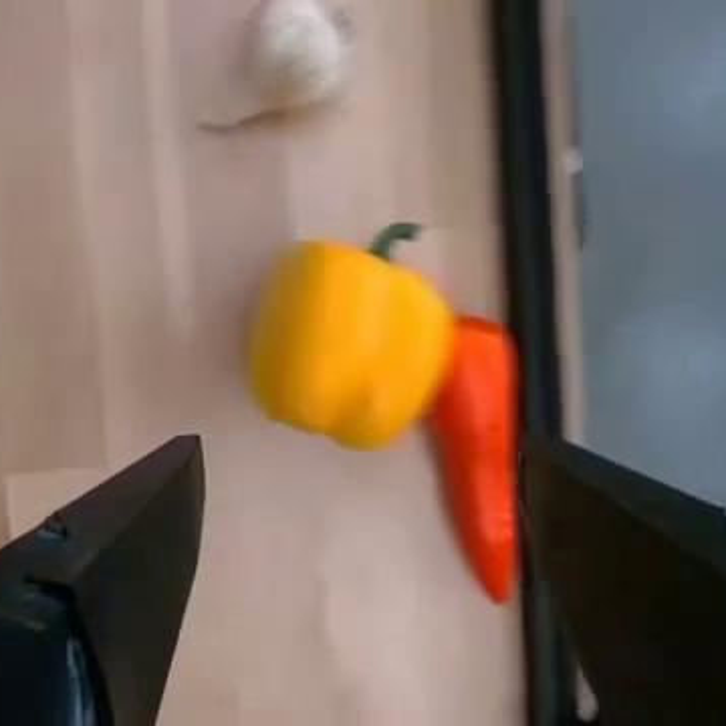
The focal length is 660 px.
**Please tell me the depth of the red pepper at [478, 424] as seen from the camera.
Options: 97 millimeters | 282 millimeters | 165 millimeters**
282 millimeters

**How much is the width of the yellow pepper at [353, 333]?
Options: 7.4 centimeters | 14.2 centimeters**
7.4 centimeters

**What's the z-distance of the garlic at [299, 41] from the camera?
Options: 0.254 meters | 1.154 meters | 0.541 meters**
0.254 meters

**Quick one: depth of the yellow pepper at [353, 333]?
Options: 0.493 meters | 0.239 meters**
0.239 meters

